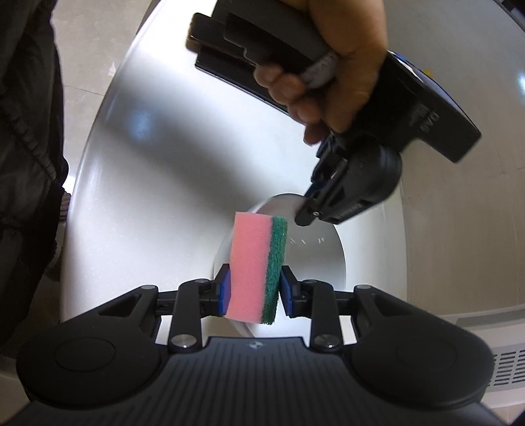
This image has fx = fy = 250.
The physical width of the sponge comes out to 2.7 cm.
